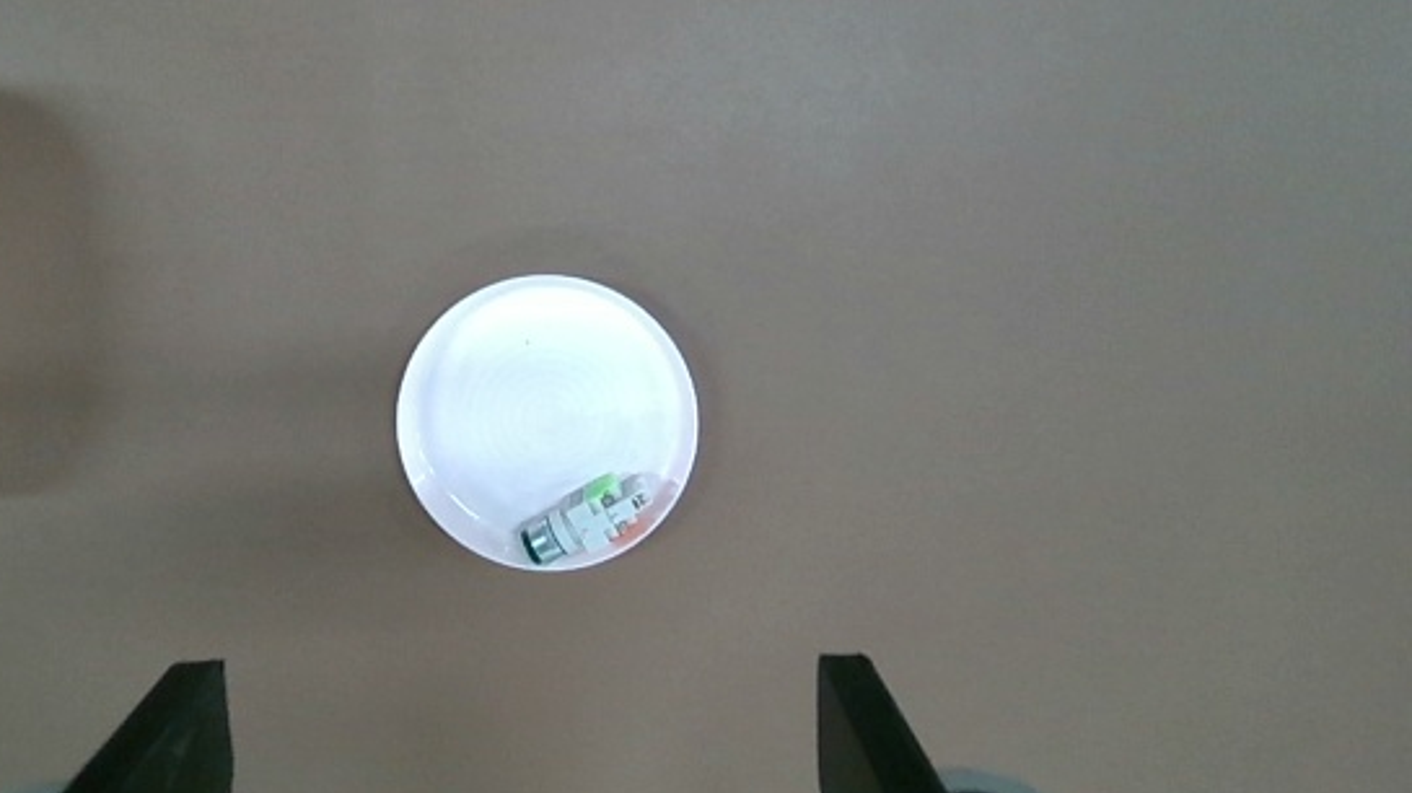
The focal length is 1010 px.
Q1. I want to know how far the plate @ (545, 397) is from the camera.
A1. approximately 63.0 cm

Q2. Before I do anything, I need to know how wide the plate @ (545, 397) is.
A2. approximately 18.4 cm

